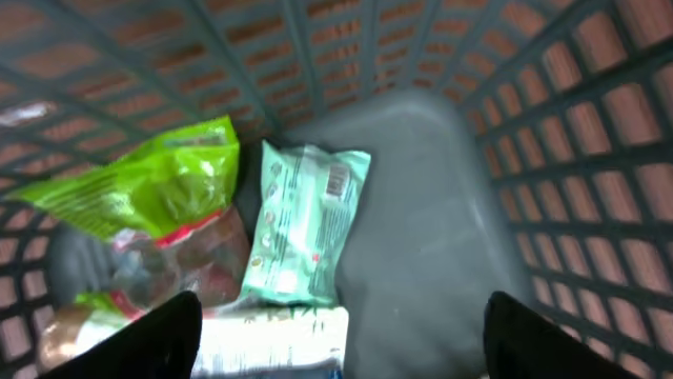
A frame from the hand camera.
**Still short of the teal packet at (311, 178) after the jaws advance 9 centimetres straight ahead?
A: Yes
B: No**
A

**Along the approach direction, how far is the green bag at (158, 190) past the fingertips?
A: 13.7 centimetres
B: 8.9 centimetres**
A

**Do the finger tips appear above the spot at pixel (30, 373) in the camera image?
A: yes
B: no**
A

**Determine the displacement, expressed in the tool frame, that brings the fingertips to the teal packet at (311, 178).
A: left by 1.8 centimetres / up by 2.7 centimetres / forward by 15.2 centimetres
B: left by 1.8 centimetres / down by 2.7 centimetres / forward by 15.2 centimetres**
B

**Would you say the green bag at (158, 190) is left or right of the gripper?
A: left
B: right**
A

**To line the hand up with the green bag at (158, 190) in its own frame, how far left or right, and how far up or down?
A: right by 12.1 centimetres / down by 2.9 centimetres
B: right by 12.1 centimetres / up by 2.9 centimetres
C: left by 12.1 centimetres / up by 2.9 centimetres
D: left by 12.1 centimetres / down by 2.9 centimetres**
D

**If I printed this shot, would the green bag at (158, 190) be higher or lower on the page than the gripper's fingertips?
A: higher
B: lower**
A

